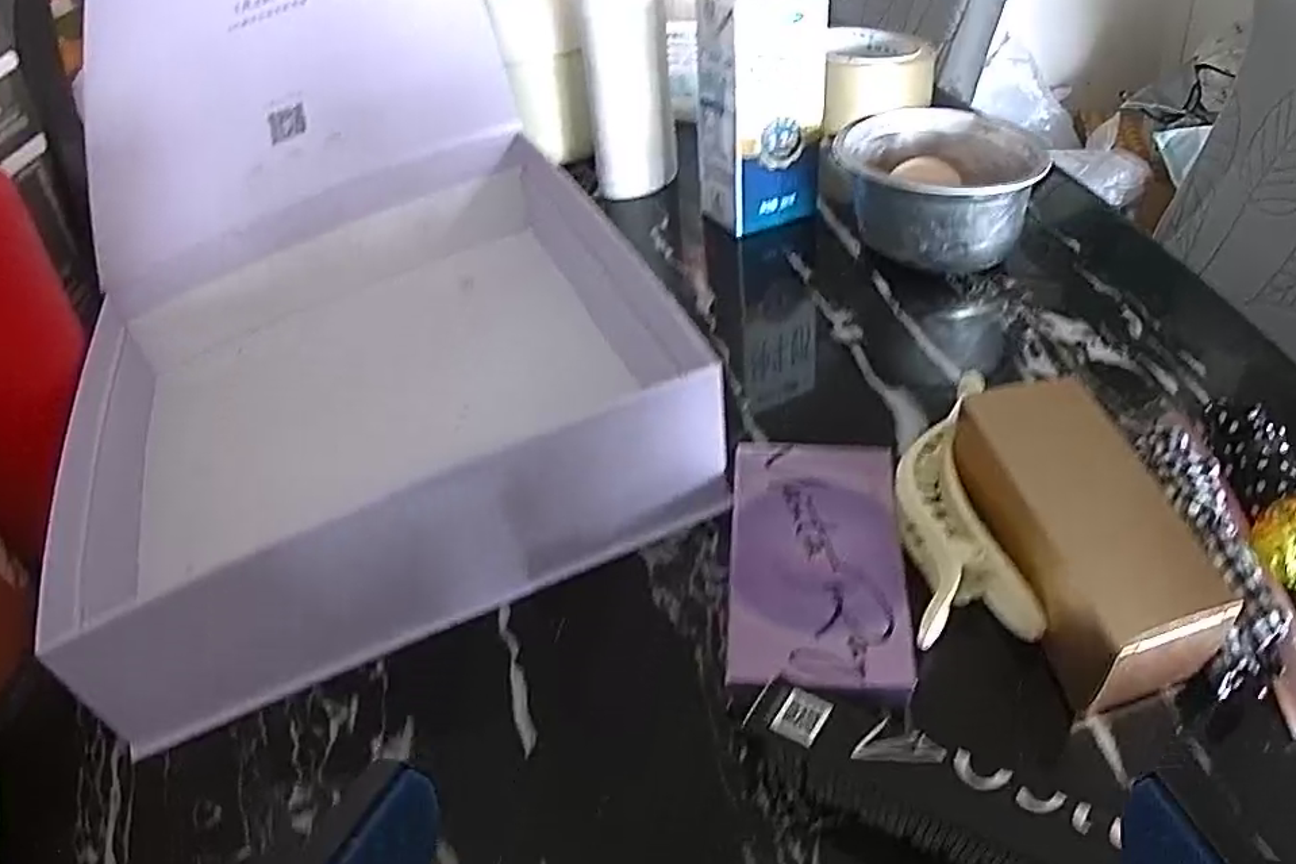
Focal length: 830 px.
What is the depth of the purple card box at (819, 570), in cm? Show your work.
Physical size ≈ 5.0 cm
Edge pixels: (732, 568), (904, 573)
Size in pixels = √((904 − 732)² + (573 − 568)²) = 172 px
Distance = focal length × physical size / size in pixels = 830 × 5.0 / 172 = 24.1 cm
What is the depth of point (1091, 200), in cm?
43.3
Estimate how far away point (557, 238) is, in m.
0.351
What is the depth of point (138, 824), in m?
0.190
